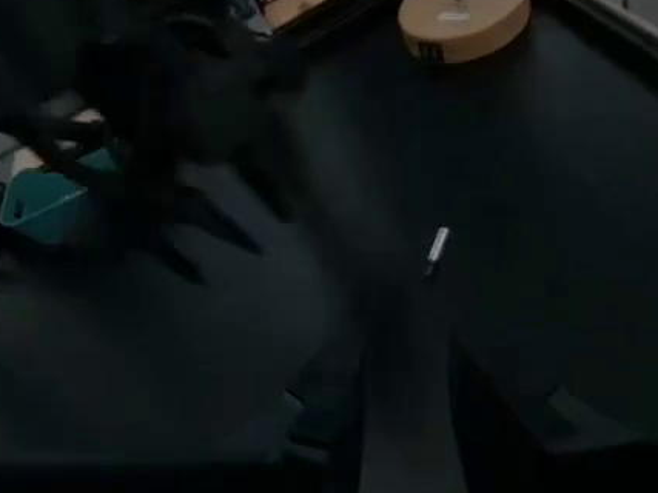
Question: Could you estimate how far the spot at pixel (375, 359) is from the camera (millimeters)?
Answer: 381 millimeters.

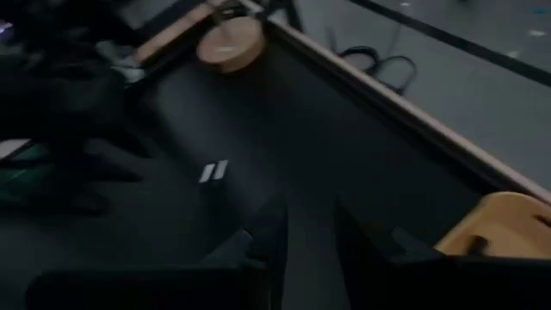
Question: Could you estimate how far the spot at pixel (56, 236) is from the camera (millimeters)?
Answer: 490 millimeters.

